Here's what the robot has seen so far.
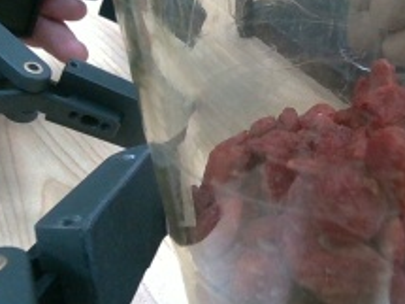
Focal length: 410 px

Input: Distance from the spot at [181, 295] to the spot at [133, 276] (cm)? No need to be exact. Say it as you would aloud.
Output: Seven centimetres
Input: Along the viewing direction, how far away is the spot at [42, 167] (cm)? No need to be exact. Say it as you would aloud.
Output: Twenty centimetres
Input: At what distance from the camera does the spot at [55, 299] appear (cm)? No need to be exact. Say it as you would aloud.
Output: Seven centimetres
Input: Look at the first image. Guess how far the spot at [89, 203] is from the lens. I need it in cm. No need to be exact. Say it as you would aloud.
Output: Eight centimetres
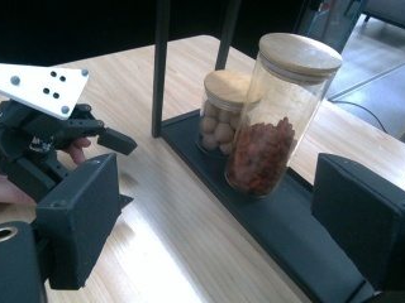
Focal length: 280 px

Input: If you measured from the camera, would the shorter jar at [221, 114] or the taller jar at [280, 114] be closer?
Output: The taller jar
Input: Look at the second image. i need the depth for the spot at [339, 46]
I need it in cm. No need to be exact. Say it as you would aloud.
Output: One hundred eighty centimetres
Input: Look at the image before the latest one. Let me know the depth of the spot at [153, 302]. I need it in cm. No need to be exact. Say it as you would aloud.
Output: Fifteen centimetres
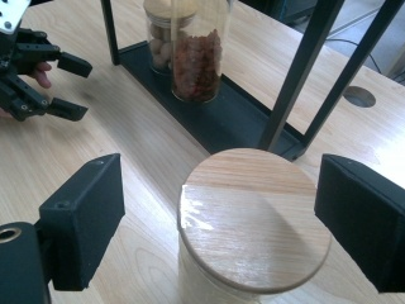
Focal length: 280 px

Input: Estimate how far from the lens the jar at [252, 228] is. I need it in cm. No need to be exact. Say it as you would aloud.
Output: Eleven centimetres
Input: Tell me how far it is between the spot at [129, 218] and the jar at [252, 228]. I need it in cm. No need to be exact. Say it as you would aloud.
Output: Eighteen centimetres
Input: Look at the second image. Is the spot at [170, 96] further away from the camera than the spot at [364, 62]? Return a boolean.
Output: False
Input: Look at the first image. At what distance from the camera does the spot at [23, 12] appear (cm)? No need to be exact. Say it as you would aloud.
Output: Twenty-three centimetres
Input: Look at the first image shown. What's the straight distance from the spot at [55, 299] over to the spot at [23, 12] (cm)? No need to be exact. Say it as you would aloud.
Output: Twenty centimetres
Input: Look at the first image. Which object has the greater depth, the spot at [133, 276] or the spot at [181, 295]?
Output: The spot at [181, 295]
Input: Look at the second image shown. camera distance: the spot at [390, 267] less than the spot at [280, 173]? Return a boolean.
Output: True
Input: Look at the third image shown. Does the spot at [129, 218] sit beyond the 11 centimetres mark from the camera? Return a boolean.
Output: True
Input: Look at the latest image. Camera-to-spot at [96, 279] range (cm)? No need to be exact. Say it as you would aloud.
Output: Twenty-three centimetres
